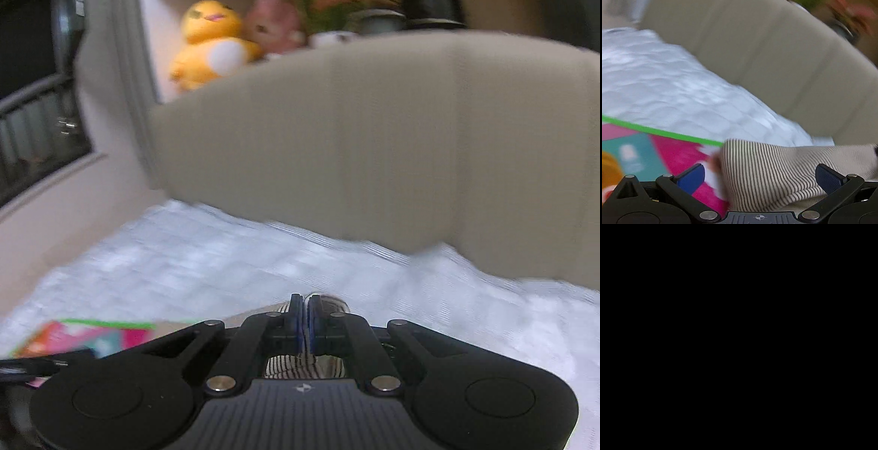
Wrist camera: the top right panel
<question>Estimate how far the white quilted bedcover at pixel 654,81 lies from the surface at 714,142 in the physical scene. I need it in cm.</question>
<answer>Roughly 20.2cm.</answer>
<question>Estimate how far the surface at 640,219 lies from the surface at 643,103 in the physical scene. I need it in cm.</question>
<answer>Roughly 27.2cm.</answer>
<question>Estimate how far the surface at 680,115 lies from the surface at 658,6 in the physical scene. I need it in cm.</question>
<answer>Roughly 54.8cm.</answer>
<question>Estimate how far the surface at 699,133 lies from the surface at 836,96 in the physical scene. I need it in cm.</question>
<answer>Roughly 42.9cm.</answer>
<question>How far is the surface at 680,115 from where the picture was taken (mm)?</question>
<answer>Roughly 313mm from the viewpoint.</answer>
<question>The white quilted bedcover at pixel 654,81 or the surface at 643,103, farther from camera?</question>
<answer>I'd go with the white quilted bedcover at pixel 654,81.</answer>
